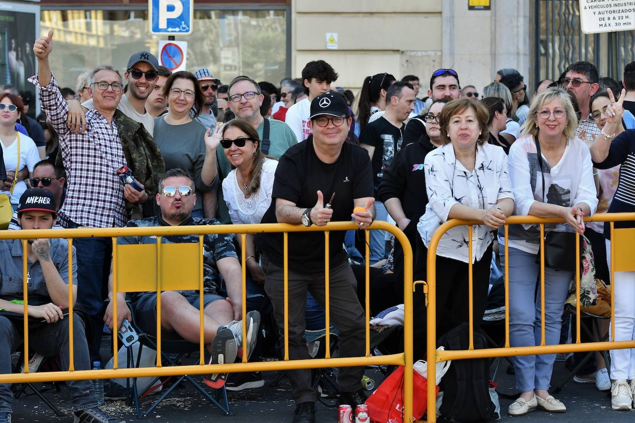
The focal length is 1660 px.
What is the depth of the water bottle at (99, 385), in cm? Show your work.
Opposite edges: (95, 361), (100, 405)
Physical span ≈ 29.8 cm
Span in the image = √((100 − 95)² + (405 − 361)²) = 44 px
Depth = focal length × physical span / span in the image = 1660 × 29.8 / 44 = 1124.3 cm
